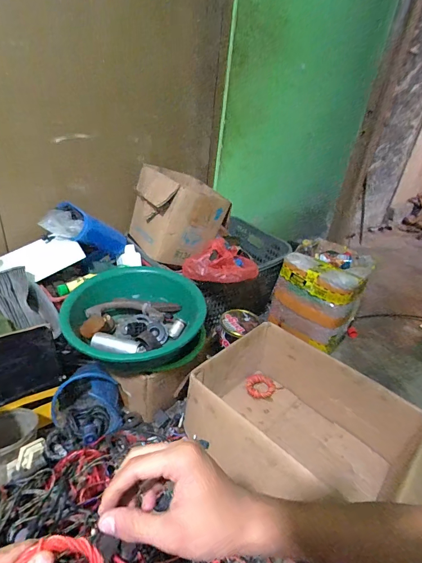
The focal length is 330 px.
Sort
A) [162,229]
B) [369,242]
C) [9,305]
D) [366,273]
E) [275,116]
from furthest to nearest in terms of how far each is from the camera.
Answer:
[369,242] > [275,116] > [366,273] > [162,229] > [9,305]

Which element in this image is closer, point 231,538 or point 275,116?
point 231,538

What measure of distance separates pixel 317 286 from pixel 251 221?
26.90 inches

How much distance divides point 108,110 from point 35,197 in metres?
0.356

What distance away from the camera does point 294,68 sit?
126.0 centimetres

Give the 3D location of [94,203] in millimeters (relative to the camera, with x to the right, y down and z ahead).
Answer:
(-405, -270, 1136)

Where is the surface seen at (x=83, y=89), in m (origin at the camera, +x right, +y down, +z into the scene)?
(-0.375, -0.565, 0.964)

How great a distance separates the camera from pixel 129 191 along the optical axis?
1.190 m

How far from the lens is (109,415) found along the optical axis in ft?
2.989

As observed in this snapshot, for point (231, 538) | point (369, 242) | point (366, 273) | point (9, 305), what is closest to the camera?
point (231, 538)

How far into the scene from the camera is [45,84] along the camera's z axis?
0.903 metres

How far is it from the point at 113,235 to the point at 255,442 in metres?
0.740

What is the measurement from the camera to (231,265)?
3.150ft

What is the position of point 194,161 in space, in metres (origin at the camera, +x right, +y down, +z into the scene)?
(-0.065, -0.488, 1.338)

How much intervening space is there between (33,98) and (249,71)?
2.790 feet

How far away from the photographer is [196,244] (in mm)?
1080

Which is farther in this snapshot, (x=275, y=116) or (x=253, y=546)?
(x=275, y=116)

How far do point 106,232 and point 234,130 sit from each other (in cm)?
81.5

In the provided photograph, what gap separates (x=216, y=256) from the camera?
3.295 feet

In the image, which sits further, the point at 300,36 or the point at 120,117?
the point at 300,36

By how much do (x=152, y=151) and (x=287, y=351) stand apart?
0.837 meters

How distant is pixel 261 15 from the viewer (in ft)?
3.906

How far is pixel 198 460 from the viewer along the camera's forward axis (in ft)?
0.897
